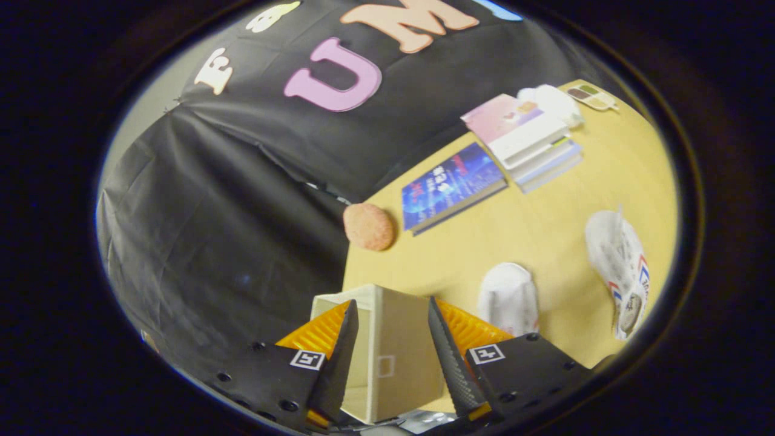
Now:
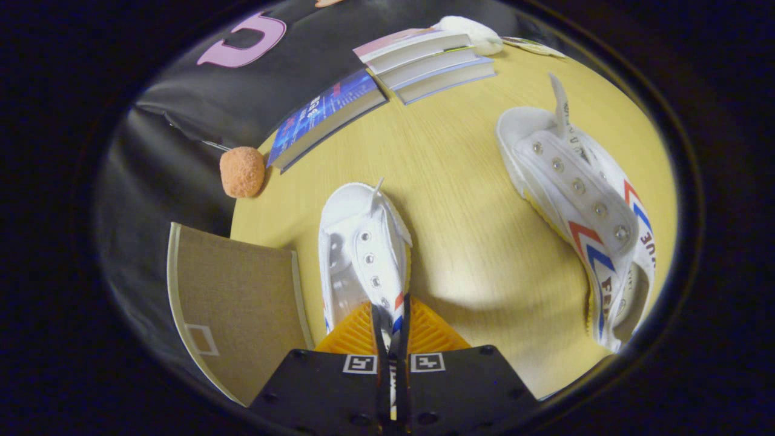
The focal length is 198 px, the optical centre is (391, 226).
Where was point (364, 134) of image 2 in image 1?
[496, 215]
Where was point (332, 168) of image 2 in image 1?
[473, 240]
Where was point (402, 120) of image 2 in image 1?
[523, 208]
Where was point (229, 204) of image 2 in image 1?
[341, 248]
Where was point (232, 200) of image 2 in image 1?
[345, 245]
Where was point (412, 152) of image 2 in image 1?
[534, 236]
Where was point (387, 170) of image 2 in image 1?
[518, 248]
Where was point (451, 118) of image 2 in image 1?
[556, 210]
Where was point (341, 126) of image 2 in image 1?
[473, 204]
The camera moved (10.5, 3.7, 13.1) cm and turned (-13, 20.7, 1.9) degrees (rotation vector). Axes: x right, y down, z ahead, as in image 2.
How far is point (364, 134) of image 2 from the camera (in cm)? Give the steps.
Match in image 1: (496, 215)
Lens distortion: too large to triangulate
Depth ≈ 25.0 cm
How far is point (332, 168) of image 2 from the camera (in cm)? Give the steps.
Match in image 1: (473, 240)
Lens distortion: too large to triangulate
Depth ≈ 26.4 cm
